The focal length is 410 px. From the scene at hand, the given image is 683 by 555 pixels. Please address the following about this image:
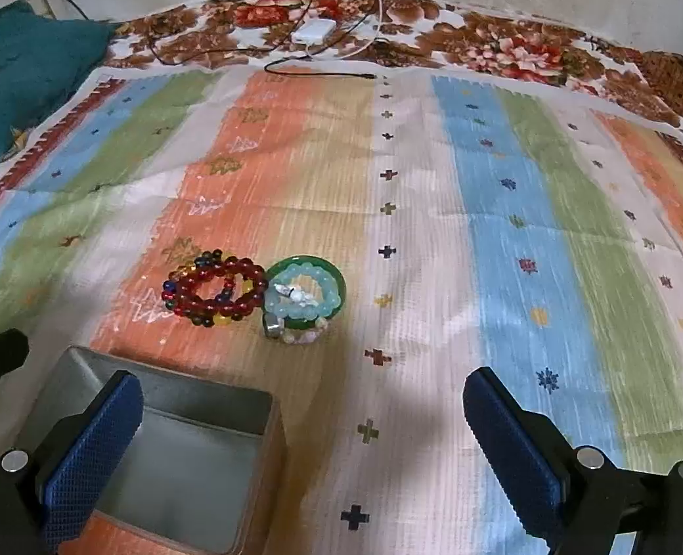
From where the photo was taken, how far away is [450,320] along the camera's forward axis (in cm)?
31.7

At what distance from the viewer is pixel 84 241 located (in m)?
0.365

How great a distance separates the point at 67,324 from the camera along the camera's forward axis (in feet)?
0.963

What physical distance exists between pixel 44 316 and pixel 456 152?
1.611ft

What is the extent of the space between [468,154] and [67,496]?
1.659ft

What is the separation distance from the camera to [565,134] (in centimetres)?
55.6

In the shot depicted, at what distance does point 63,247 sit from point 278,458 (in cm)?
32.7

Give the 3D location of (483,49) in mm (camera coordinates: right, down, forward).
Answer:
(320, -494, 746)

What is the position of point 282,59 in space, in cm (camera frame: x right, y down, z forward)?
(-11.2, -43.3, 71.4)

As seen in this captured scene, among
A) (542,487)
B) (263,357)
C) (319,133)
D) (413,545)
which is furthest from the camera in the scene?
(319,133)

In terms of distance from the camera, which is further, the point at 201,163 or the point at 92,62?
the point at 92,62

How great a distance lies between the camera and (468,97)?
0.611 m

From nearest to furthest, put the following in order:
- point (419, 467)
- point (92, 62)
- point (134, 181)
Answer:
point (419, 467), point (134, 181), point (92, 62)

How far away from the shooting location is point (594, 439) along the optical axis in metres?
0.242

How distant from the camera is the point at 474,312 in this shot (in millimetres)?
322

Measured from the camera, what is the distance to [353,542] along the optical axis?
20.0 centimetres

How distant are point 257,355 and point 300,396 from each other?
47 mm

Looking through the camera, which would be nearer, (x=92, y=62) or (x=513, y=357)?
(x=513, y=357)

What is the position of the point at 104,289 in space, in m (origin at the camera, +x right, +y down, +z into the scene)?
(-0.215, 0.012, 0.324)

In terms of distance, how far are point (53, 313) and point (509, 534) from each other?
0.404m

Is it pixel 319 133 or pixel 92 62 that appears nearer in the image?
pixel 319 133

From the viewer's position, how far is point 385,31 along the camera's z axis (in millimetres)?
777

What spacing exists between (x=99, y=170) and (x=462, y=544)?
0.566m
